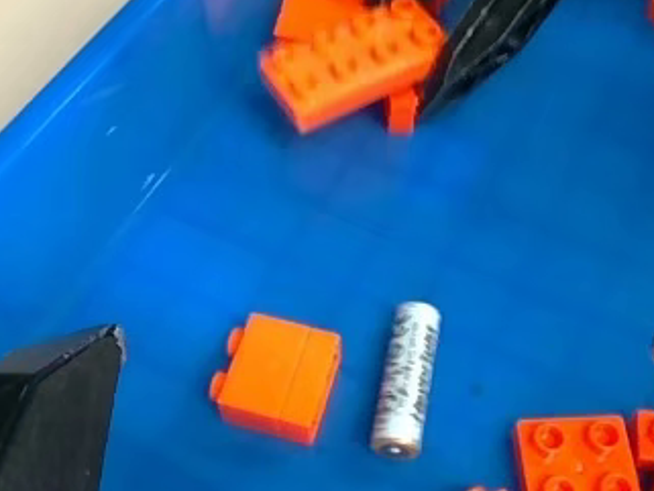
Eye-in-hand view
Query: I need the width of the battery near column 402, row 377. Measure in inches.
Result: 0.5 inches.
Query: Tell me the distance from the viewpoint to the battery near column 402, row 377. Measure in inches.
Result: 8.8 inches.
